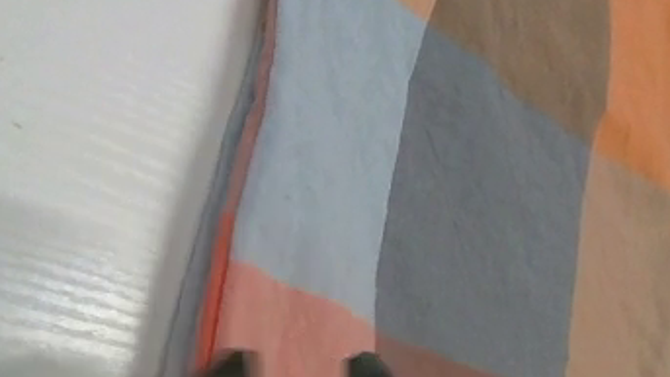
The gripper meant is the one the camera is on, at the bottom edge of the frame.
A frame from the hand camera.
How far does the hand need to go straight ahead to be even with the cloth at 551,151? Tell me briefly.
Answer: Close to 13.6 cm.
Which side of the fingers is the cloth at 551,151 on, and how far over? Tell me briefly.
Answer: Maybe 9.1 cm to the right.
